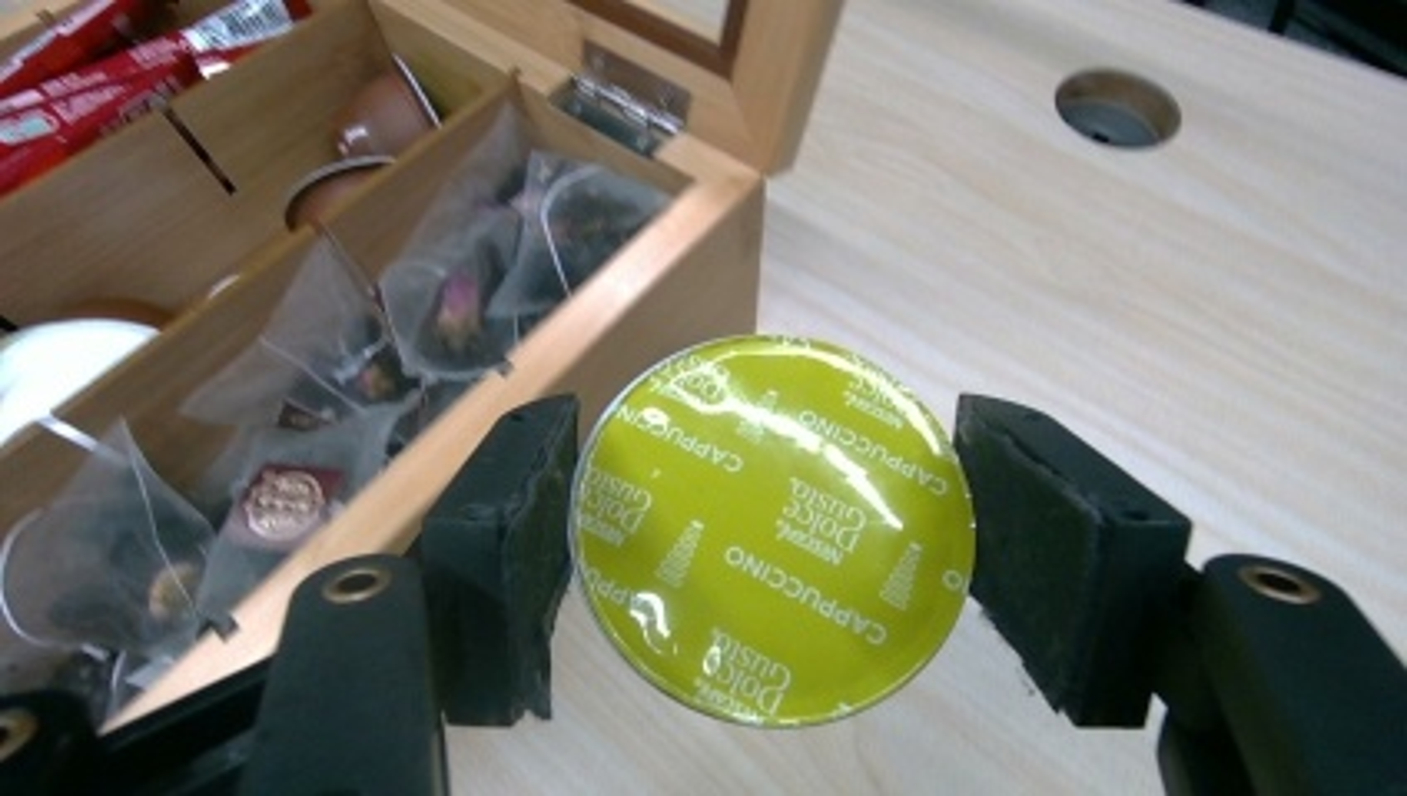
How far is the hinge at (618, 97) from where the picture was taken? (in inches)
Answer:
7.7 inches
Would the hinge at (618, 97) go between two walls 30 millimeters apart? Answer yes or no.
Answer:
yes
